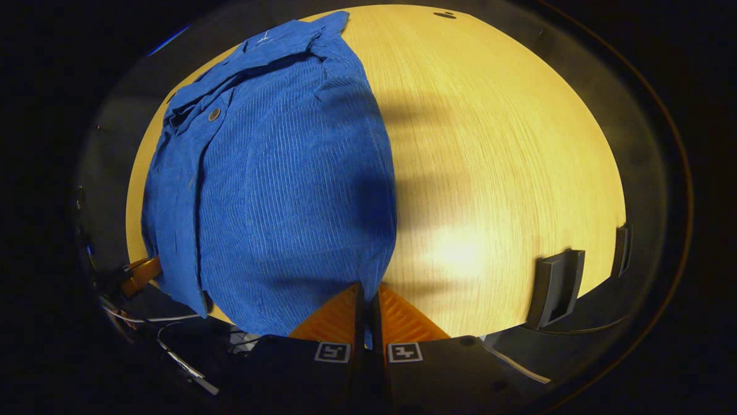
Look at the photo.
Q1. At what distance from the camera does the surface at x=282, y=296 appear? Report lengths in centimetres.
A1. Around 13.2 centimeters

Q2. At what distance from the camera does the surface at x=391, y=92 appear? Report lengths in centimetres.
A2. Around 15.6 centimeters

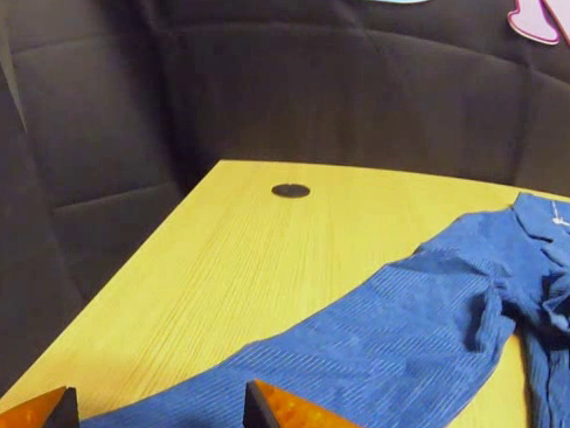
Q3. At what distance from the camera does the surface at x=165, y=285 appear? Report lengths in centimetres.
A3. Around 30.5 centimeters

Q4. At what distance from the camera does the surface at x=139, y=377 appear? Report lengths in centimetres.
A4. Around 20.1 centimeters

